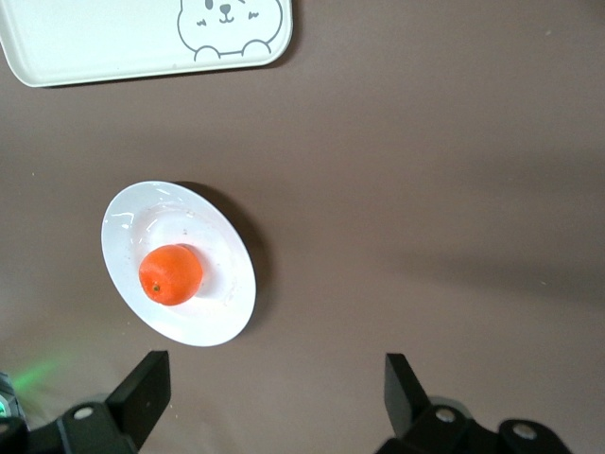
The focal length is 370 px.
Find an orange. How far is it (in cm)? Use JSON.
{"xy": [170, 274], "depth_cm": 42.1}
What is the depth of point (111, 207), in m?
0.448
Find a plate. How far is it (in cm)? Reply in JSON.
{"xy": [222, 303], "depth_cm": 46.7}
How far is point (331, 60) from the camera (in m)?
0.337
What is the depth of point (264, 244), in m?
0.433
